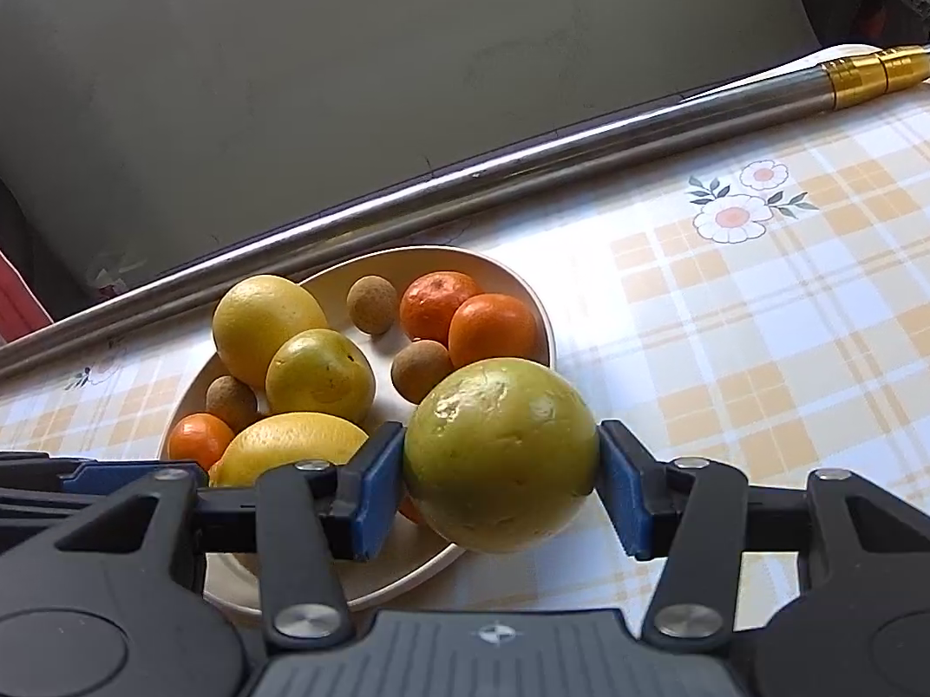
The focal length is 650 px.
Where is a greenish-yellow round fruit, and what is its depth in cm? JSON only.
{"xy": [503, 437], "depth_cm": 11.9}
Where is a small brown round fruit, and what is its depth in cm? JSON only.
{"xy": [422, 362], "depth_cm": 26.1}
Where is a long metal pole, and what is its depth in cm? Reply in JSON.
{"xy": [763, 100], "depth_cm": 34.4}
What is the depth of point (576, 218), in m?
0.347
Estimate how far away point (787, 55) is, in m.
1.318
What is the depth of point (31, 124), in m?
1.282
